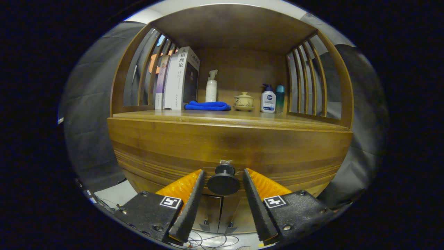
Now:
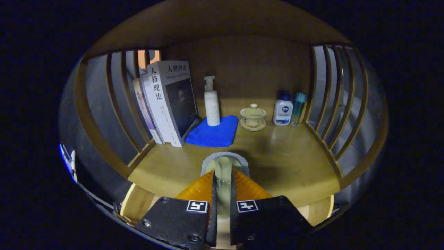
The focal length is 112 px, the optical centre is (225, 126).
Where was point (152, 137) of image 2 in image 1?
[155, 101]
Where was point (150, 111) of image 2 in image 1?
[166, 77]
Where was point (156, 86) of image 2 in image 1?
[182, 59]
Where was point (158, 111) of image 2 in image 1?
[174, 76]
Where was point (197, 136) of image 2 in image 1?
[197, 103]
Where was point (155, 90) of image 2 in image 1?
[180, 61]
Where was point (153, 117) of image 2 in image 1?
[166, 82]
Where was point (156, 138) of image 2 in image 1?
[158, 102]
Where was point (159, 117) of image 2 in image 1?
[172, 80]
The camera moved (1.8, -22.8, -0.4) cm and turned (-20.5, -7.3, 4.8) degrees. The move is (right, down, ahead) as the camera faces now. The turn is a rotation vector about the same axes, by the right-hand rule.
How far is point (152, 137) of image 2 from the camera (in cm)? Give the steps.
Same point in image 1: (155, 101)
Lens distortion: too large to triangulate
Depth by eye ≈ 31.1 cm
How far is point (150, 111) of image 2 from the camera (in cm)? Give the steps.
Same point in image 1: (166, 77)
Lens distortion: too large to triangulate
Depth by eye ≈ 25.0 cm
